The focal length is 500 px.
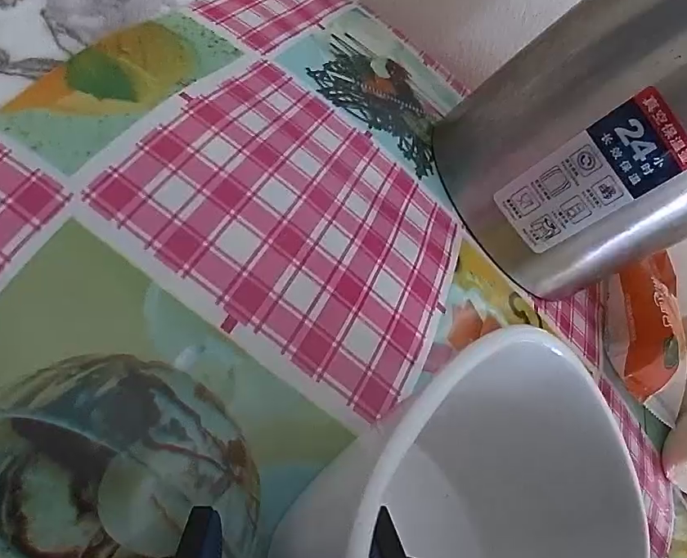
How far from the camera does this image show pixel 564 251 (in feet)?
0.751

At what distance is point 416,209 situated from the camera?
22.8 centimetres

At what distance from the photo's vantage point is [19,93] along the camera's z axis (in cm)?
14.2

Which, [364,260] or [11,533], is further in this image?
[364,260]

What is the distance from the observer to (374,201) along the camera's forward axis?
0.210 metres

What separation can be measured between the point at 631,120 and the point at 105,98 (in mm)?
201

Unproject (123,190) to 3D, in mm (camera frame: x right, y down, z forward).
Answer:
(-67, -30, 146)

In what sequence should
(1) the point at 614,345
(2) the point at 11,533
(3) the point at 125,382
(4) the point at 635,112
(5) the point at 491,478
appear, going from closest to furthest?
(2) the point at 11,533, (3) the point at 125,382, (5) the point at 491,478, (4) the point at 635,112, (1) the point at 614,345

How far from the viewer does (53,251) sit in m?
0.125

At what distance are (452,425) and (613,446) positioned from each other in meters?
0.051

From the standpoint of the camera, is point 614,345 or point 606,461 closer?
point 606,461

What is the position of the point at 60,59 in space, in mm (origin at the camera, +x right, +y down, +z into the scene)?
(-102, -91, 158)

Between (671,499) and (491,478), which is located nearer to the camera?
(491,478)

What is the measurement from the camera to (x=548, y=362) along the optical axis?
0.122 metres

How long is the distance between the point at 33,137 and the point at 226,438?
0.379 ft

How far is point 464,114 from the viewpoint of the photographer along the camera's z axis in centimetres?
24.9

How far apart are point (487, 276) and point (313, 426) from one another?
0.429 ft

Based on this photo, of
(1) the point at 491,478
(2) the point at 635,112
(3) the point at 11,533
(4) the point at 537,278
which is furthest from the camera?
(4) the point at 537,278

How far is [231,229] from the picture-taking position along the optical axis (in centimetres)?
16.2

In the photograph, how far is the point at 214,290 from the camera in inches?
5.82

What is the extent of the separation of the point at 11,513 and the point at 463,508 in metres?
0.137

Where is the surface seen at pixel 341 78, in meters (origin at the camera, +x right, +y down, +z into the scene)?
(0.001, -0.105, 0.246)

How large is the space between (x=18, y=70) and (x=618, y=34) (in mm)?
232
